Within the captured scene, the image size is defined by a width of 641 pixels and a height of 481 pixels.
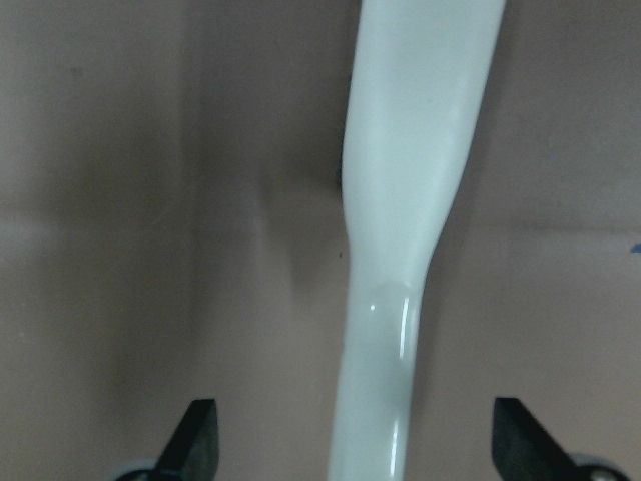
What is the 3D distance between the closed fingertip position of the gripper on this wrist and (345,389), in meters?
0.008

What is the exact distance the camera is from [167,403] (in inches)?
8.81

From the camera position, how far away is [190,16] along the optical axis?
0.17 m

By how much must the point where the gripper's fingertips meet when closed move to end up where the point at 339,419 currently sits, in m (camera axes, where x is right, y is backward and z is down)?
(-0.007, -0.005, 0.006)

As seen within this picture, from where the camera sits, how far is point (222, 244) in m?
0.20

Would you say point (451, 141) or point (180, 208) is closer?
point (451, 141)

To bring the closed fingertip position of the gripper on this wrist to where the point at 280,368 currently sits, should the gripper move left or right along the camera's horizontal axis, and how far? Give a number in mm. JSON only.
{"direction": "left", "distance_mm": 32}

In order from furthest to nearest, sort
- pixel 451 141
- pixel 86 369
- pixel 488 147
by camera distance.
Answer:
pixel 86 369 → pixel 488 147 → pixel 451 141

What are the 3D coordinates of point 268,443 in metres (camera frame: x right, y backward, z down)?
(-0.027, -0.234, 0.101)

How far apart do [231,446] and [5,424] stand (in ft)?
0.36

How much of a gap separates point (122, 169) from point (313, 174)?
0.253ft

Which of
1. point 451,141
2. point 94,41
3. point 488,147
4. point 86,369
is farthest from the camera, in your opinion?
point 86,369

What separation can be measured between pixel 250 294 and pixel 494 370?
4.89 inches

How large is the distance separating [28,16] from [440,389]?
0.769 ft

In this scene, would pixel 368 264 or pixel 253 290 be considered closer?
pixel 368 264

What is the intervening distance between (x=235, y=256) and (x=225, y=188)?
3.0cm

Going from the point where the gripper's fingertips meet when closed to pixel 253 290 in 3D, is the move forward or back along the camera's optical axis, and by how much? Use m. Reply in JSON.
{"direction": "forward", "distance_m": 0.047}

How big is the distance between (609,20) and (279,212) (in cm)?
15.0

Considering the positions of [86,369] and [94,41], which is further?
[86,369]

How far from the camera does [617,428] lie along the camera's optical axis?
24.4 centimetres

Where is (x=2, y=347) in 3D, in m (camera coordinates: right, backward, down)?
(-0.145, -0.210, 0.047)

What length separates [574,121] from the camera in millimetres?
191

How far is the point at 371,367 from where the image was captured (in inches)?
6.09

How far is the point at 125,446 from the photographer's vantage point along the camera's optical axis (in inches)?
9.07

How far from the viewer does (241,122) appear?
0.603ft

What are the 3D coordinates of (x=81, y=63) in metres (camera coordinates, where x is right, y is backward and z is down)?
(-0.091, -0.174, -0.067)

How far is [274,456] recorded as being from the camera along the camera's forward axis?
0.24 metres
